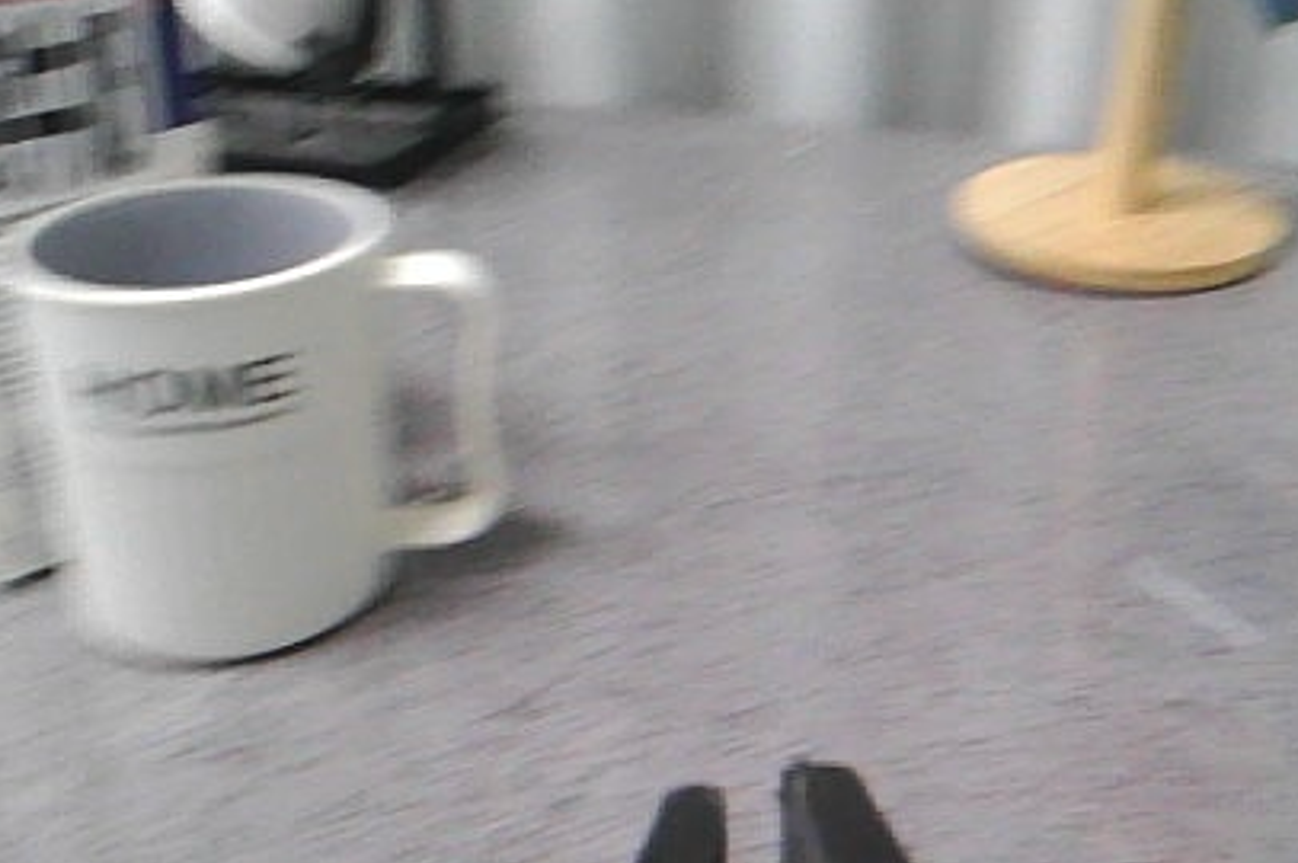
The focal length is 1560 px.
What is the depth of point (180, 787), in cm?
32.9
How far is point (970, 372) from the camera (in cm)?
51.4
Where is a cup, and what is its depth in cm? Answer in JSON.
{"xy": [203, 321], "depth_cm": 32.4}
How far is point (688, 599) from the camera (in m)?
0.393
